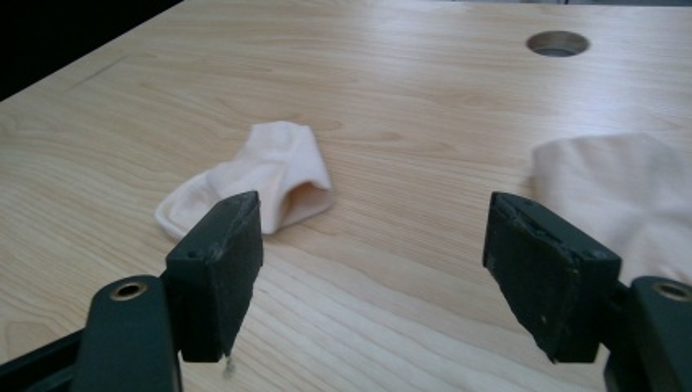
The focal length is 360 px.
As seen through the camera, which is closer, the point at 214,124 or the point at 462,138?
the point at 462,138

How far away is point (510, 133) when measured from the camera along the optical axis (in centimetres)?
24.3

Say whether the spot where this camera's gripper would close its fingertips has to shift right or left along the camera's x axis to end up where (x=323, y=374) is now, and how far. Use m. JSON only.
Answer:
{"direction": "left", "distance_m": 0.018}

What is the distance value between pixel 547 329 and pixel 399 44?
333 mm

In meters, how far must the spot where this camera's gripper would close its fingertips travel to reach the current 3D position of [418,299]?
0.081

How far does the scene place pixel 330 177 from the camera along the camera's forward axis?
24.1cm

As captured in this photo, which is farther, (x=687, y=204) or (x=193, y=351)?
(x=687, y=204)

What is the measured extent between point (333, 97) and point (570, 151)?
18.8cm

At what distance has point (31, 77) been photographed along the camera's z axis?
19.66 inches

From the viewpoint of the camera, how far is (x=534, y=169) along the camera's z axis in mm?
201

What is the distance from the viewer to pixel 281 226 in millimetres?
218

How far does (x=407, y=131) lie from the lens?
0.858 feet

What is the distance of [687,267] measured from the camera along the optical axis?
151 millimetres

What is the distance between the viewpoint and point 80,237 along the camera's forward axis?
0.240 metres

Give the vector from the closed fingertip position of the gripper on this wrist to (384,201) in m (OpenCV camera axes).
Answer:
(0.015, -0.003, 0.107)

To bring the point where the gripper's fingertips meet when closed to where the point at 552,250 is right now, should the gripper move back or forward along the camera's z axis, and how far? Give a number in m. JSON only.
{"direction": "back", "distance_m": 0.041}

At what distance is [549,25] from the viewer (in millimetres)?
337

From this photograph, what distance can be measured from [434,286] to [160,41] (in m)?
0.475

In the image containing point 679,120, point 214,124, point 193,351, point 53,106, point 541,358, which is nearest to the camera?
point 193,351

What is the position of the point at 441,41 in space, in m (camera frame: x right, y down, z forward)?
(0.094, -0.151, 0.347)

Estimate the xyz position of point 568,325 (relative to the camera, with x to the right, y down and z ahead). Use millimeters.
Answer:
(44, 26, 69)

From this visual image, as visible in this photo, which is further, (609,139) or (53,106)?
(53,106)

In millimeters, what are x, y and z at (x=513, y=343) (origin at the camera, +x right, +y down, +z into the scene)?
(73, 65, 153)

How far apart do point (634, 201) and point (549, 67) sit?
16.6cm

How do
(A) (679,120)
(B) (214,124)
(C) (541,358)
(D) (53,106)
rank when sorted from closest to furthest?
(C) (541,358), (A) (679,120), (B) (214,124), (D) (53,106)

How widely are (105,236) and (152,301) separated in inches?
8.60

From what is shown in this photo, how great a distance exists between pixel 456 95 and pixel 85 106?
1.221ft
